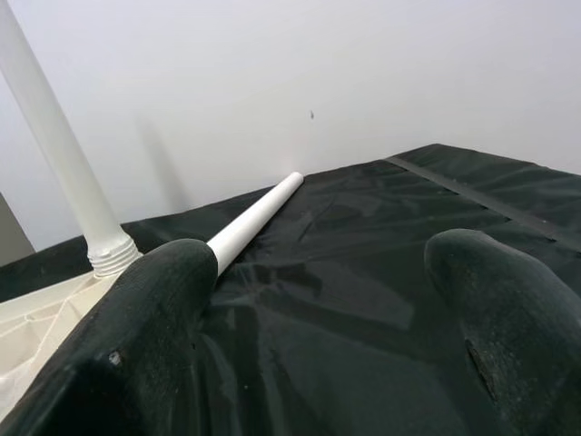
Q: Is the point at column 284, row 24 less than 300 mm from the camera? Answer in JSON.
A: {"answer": false}
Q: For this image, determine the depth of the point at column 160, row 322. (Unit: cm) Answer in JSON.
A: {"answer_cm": 6.8}
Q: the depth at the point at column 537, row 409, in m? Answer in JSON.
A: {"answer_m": 0.062}
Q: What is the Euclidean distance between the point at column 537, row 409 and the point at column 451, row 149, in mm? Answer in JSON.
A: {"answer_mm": 631}
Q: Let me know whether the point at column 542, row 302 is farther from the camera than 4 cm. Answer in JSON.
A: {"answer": true}
